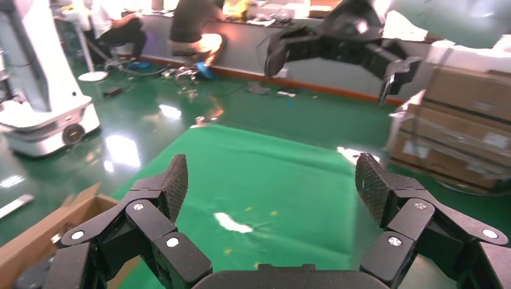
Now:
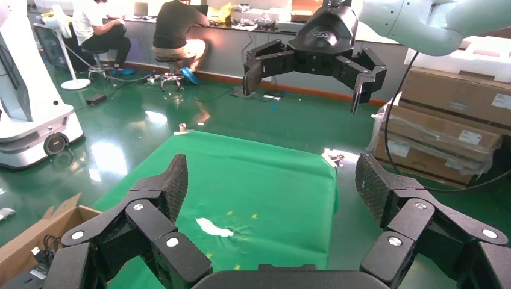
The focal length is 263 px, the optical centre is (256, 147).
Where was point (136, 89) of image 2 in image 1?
[151, 83]
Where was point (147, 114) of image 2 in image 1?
[161, 108]
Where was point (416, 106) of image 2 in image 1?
[439, 106]
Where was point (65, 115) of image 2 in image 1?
[83, 107]
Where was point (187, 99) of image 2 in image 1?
[201, 94]
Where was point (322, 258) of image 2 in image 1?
[345, 259]
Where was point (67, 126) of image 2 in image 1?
[84, 117]
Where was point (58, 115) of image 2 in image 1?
[76, 106]
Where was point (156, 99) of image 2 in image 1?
[171, 93]
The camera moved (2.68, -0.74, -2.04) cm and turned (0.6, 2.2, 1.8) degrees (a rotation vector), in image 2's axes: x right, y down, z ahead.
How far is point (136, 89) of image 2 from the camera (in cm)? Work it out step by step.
In image 1: (151, 83)
Lens distortion: small
Without the rotation = (151, 83) rotated by (-0.6, -2.2, -1.8) degrees = (137, 88)
Disparity in x = 137 − 136 = 1 px, too small to triangulate
Depth ≈ 304.6 cm
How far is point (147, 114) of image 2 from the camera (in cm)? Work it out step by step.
In image 1: (161, 108)
Lens distortion: small
Without the rotation = (161, 108) rotated by (-0.6, -2.2, -1.8) degrees = (148, 113)
Disparity in x = 148 − 147 = 1 px, too small to triangulate
Depth ≈ 254.4 cm
